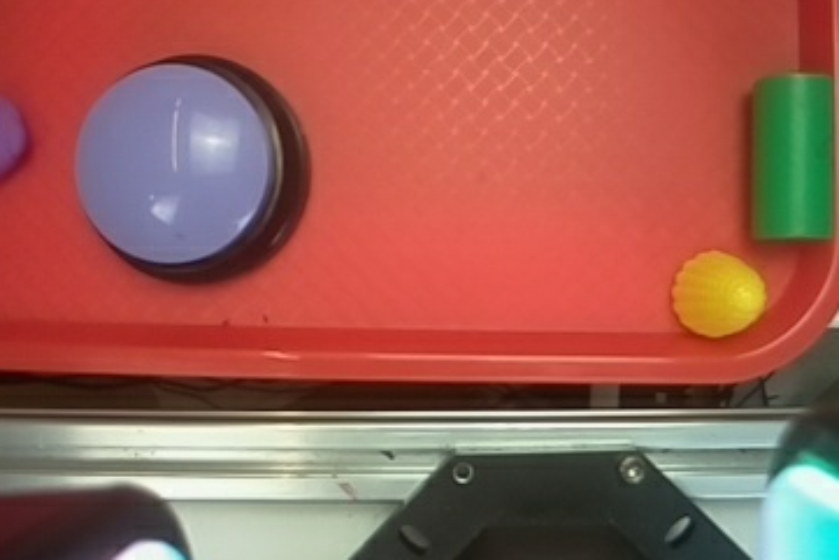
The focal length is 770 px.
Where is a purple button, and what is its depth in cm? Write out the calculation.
Position in the image: (180, 163)
Edges: (170, 64), (193, 274)
Apparent size = √((193 - 170)² + (274 - 64)²) = 211 px
Actual size ≈ 7.5 cm
Depth = focal length · actual size / apparent size = 770 · 7.5 / 211 = 27.4 cm
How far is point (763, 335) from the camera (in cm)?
29.8
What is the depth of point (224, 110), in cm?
26.9
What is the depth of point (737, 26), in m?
0.311
